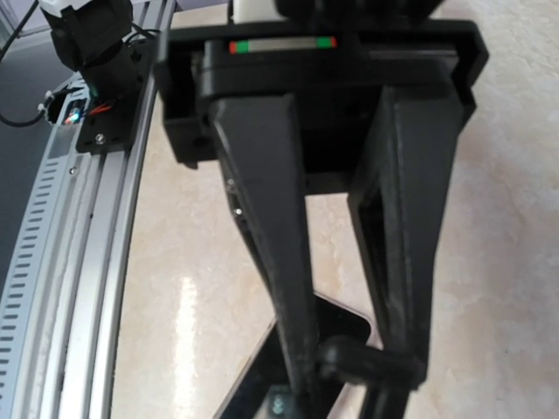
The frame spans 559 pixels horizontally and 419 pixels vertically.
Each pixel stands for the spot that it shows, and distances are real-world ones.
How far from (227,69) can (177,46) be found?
0.019 metres

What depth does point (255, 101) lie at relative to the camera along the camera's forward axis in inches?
4.23

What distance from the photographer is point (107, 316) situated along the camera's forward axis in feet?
1.217

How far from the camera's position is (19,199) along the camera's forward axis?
0.460 m

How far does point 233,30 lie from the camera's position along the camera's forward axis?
0.118 m

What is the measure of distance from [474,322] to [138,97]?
0.427m

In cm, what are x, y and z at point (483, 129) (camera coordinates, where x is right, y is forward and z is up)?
(21.0, 42.1, 8.1)

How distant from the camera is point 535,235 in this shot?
353 mm

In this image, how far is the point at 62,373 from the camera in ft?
1.141

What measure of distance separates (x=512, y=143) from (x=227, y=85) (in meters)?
0.388

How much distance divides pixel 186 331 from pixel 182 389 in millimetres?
48

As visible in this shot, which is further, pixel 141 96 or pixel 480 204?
pixel 141 96

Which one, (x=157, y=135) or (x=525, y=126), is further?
(x=157, y=135)

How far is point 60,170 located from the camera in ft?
1.553

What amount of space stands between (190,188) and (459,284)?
0.262 meters

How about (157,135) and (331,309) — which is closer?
(331,309)

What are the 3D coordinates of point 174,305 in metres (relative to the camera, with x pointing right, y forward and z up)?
(-0.086, 0.369, -0.081)

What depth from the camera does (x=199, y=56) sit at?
0.398 feet

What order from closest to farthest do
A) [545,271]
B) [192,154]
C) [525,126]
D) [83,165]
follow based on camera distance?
[192,154] < [545,271] < [525,126] < [83,165]

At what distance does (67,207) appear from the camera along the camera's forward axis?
0.443 m

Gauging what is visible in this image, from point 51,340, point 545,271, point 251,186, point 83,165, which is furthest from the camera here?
point 83,165

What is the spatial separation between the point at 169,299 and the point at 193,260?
0.134 ft

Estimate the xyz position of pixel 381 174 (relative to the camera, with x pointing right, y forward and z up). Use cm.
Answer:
(2.9, 11.9, 1.0)
